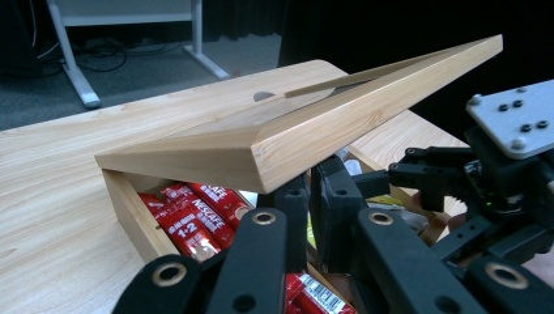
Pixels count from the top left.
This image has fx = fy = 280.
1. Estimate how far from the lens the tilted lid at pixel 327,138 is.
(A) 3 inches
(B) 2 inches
(A) 3 inches
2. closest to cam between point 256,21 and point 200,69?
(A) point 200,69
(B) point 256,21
(A) point 200,69
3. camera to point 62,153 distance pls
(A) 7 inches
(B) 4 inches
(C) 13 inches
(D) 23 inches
(C) 13 inches
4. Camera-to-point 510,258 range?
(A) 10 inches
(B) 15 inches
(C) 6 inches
(C) 6 inches
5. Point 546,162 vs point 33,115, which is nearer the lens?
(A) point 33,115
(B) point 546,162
(B) point 546,162
